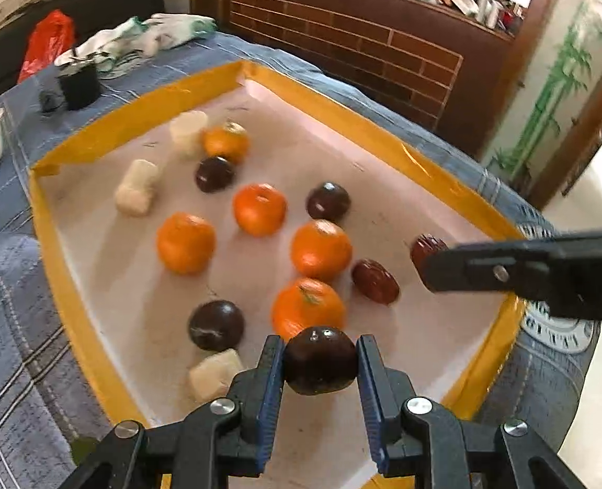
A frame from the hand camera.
Operator: Quick one: the spot at pixel x=476, y=263 or the spot at pixel x=124, y=68, which is farther out from the camera?
Robot: Comparing the spot at pixel x=124, y=68 with the spot at pixel x=476, y=263, the object at greater depth is the spot at pixel x=124, y=68.
Operator: nearer the camera? the spot at pixel x=567, y=267 or the spot at pixel x=547, y=329
Robot: Between the spot at pixel x=567, y=267 and the spot at pixel x=547, y=329, the one closer to the camera is the spot at pixel x=567, y=267.
Operator: From this vantage point, how far off is the spot at pixel x=124, y=88, in cm?
Robot: The spot at pixel x=124, y=88 is at a depth of 34.1 centimeters.
Operator: Estimate how far from the lens the spot at pixel x=586, y=272 is. [cm]
Robot: Along the camera's viewing axis, the spot at pixel x=586, y=272 is 5.7 centimeters out.
Operator: need distance the spot at pixel x=586, y=272 to the spot at pixel x=124, y=68
[cm]
Robot: From the spot at pixel x=586, y=272 to the spot at pixel x=124, y=68 it is 54.7 centimeters.
Operator: Estimate the distance between the camera and the spot at pixel x=190, y=89. [cm]
Robot: The z-distance from the camera to the spot at pixel x=190, y=89 is 27.0 centimeters.
Operator: Tell me the distance between the spot at pixel x=567, y=267 and the spot at pixel x=124, y=88. [cm]
Robot: The straight-line distance between the spot at pixel x=567, y=267 and the spot at pixel x=124, y=88 is 46.4 centimeters.
